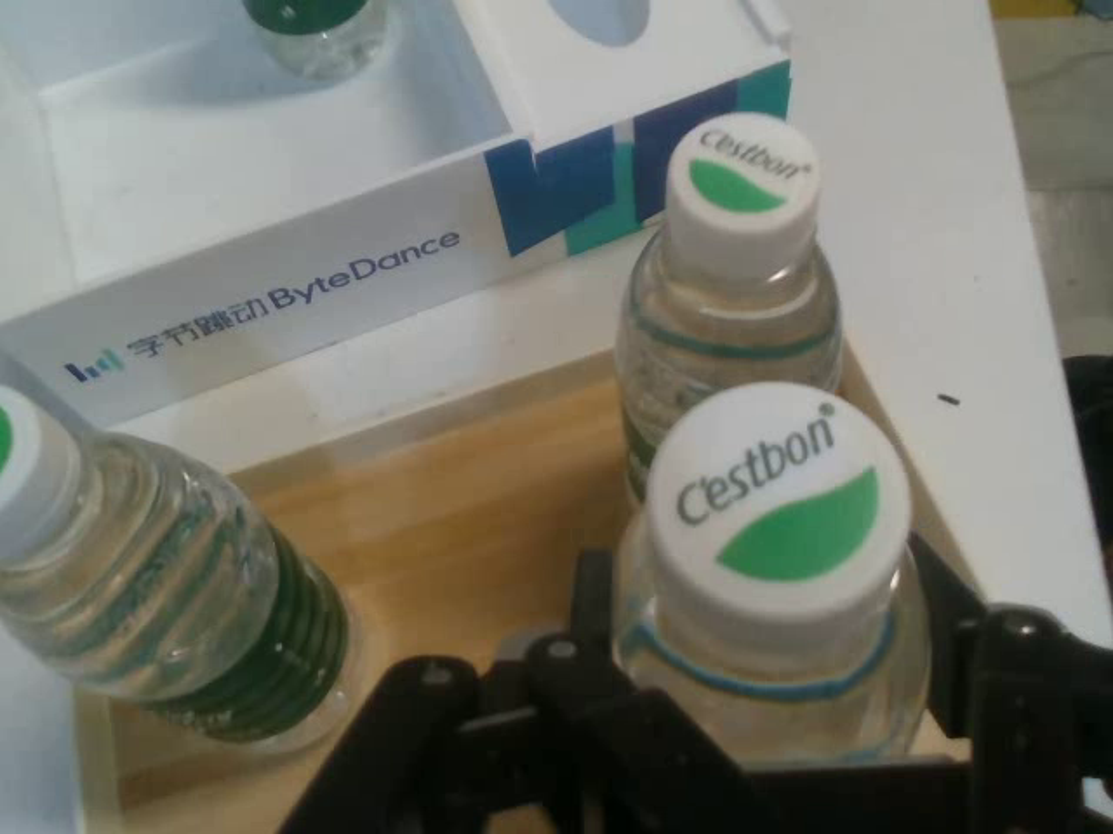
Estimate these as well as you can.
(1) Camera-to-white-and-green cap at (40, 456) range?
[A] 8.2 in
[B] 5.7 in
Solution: A
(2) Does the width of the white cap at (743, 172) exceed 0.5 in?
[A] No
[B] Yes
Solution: B
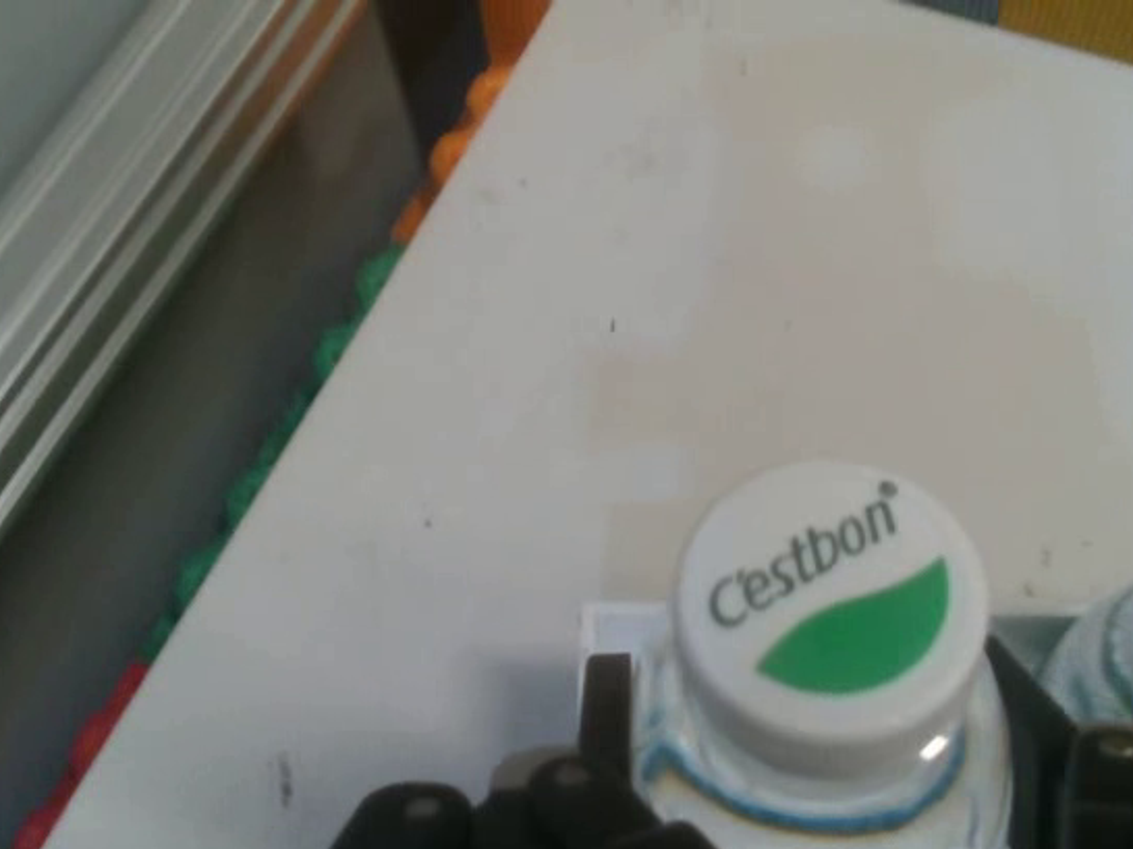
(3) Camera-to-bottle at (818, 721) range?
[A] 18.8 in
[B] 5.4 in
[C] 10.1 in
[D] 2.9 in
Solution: B
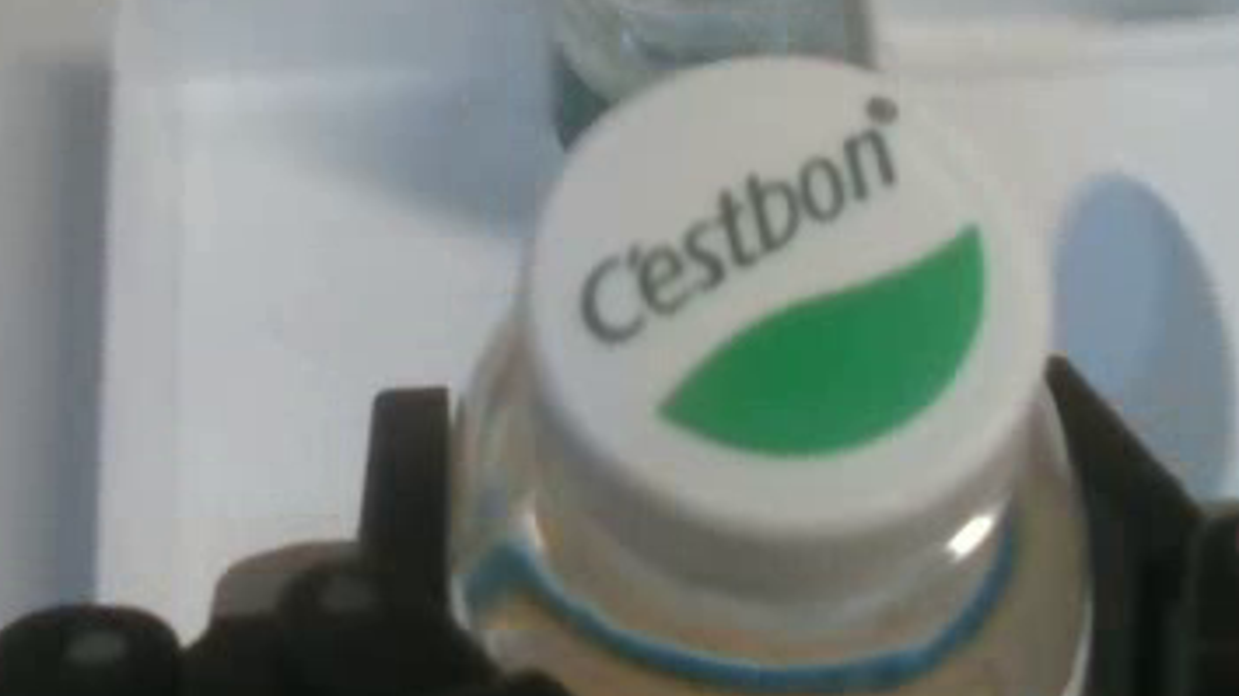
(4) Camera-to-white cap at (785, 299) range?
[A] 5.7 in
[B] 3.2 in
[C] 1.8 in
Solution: A
